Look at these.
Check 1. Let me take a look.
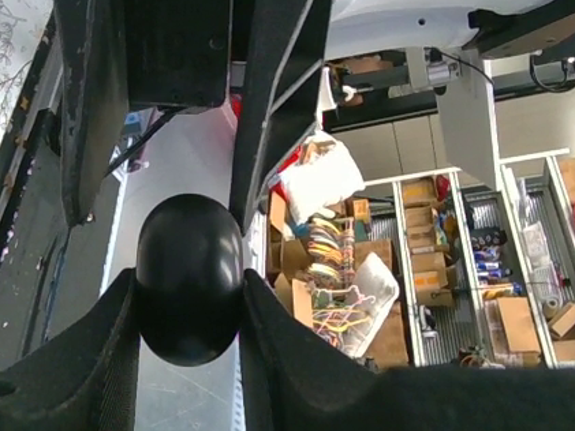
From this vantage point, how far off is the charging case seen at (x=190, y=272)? ~0.119 m
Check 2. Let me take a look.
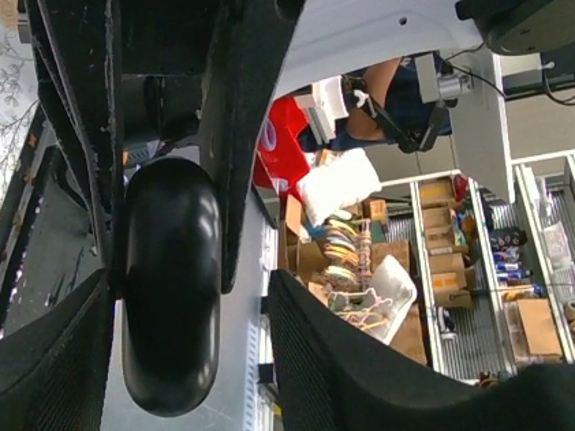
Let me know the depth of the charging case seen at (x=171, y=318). ~0.137 m
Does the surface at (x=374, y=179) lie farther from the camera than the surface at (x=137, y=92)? yes
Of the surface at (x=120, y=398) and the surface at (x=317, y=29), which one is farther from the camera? the surface at (x=120, y=398)
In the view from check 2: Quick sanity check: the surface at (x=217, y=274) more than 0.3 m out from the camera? no
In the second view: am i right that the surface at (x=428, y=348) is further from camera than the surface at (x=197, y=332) yes
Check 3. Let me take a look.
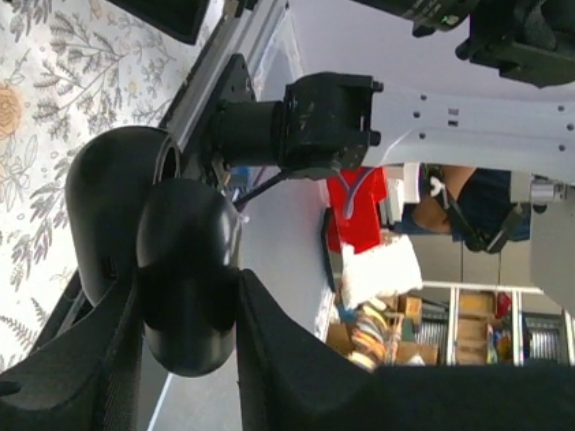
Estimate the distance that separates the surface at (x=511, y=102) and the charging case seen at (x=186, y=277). ~0.435 m
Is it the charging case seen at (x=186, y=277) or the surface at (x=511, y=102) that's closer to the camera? the charging case seen at (x=186, y=277)
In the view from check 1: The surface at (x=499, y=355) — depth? ~3.806 m
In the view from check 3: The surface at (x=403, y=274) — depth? ~3.539 m
